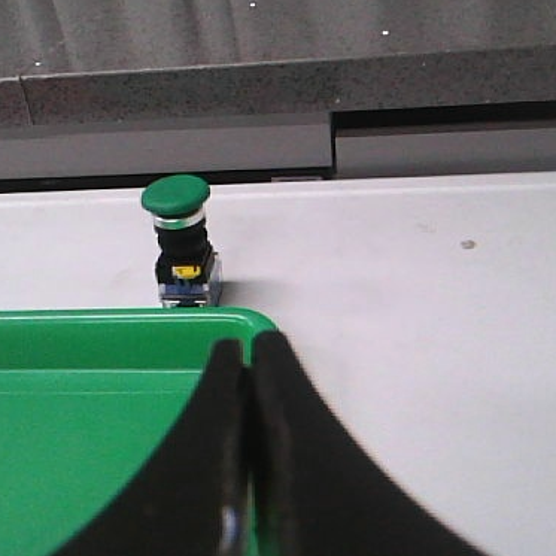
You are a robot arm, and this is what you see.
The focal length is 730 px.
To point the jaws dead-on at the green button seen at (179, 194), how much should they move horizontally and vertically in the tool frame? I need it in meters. left by 0.04 m, down by 0.07 m
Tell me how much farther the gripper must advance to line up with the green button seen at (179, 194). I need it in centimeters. 28 cm
